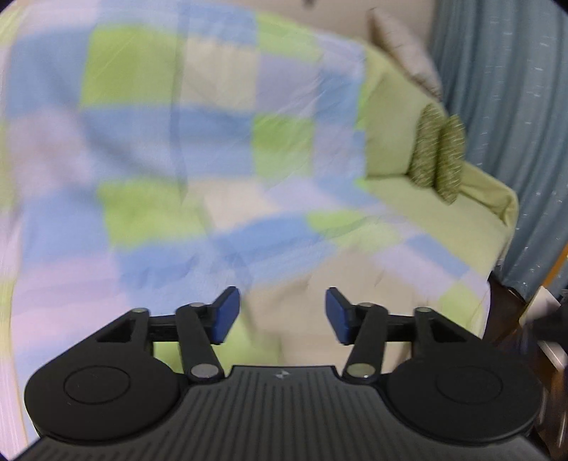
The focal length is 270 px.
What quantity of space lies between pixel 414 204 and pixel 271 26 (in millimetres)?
675

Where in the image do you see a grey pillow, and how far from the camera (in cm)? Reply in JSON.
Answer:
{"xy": [405, 53], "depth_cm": 88.3}

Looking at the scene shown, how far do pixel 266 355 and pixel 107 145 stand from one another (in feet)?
1.301

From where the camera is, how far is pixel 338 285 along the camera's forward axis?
1.167 ft

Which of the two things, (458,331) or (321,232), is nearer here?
(458,331)

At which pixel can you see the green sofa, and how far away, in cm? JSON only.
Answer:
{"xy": [391, 142], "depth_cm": 87.5}

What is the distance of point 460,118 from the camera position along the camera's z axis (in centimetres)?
125.4

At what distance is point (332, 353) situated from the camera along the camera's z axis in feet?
0.851

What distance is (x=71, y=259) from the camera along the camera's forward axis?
0.275 metres

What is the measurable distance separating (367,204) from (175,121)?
450 millimetres

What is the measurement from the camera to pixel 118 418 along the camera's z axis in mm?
38

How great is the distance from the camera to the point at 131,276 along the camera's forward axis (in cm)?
29.0

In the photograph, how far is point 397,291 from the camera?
1.208 ft

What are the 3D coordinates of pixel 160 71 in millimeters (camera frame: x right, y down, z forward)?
(-219, -280, 370)

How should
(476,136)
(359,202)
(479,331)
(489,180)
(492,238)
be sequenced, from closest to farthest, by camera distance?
(479,331), (359,202), (492,238), (489,180), (476,136)

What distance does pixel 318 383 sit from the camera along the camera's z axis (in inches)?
2.21

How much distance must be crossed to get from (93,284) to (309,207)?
39.6 cm

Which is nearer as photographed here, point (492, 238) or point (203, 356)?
point (203, 356)

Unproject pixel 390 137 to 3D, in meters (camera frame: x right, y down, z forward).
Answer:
(0.371, -0.334, 0.860)
